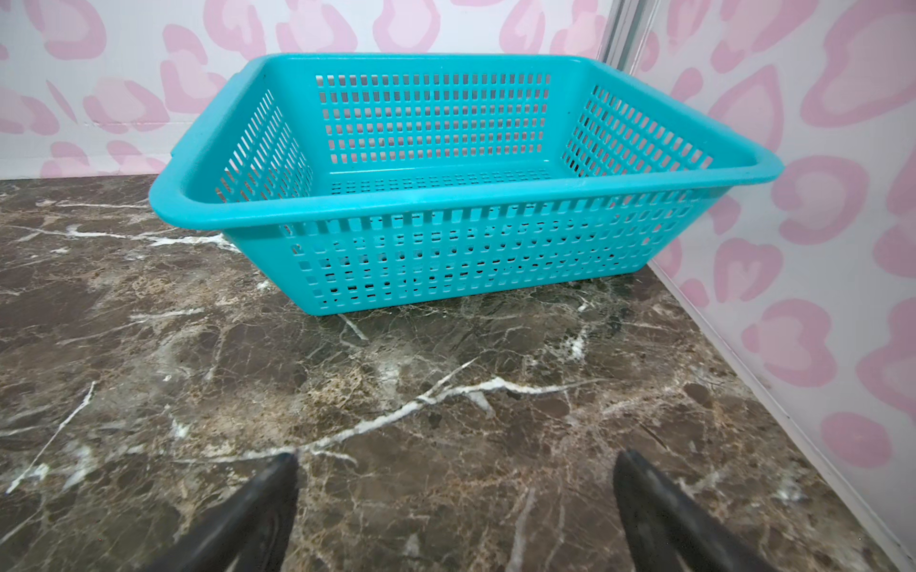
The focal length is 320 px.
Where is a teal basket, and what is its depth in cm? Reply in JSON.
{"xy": [446, 198], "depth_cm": 14.8}
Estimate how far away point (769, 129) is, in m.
0.26
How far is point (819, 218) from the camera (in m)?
0.23
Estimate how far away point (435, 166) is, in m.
0.38
